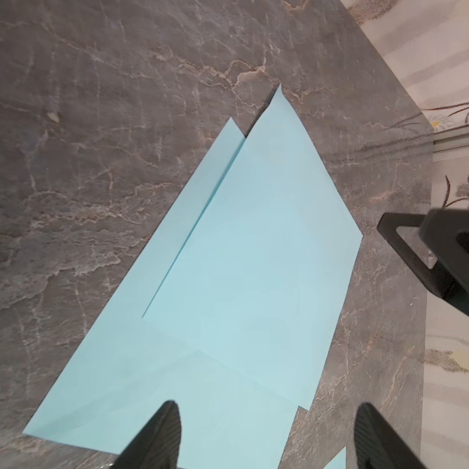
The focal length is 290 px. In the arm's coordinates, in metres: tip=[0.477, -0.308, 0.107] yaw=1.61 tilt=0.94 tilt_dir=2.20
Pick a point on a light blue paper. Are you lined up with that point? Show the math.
Light blue paper: at (249, 298)
Where the gripper would land, going straight down: (137, 357)
Error right in the image: about 0.081 m
Error up in the image: about 0.021 m
Image right, in the arm's axes = (cos(yaw), sin(yaw)) = (cos(1.61), sin(1.61)) = (-0.039, 0.999)
Image up, in the arm's axes = (-sin(yaw), cos(yaw)) = (-0.999, -0.039)
Move = error right * image right + error up * image up = 0.081 * (-0.039, 0.999) + 0.021 * (-0.999, -0.039) = (-0.024, 0.080) m
Goal = tip + move = (0.477, -0.308) + (-0.024, 0.080) = (0.453, -0.228) m
Distance to move = sqrt((-0.024)^2 + 0.080^2) = 0.084 m
Lined up (within 0.02 m)? 0.084 >= 0.02, so no
